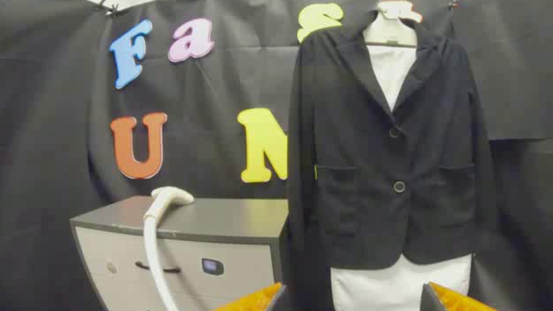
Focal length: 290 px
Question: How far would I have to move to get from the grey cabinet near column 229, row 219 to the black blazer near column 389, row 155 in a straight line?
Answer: About 358 mm, straight-line.

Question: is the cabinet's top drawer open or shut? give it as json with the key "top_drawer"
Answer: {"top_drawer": "shut"}

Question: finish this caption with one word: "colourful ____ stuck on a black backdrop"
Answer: letters

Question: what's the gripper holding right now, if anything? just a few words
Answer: nothing, it's empty

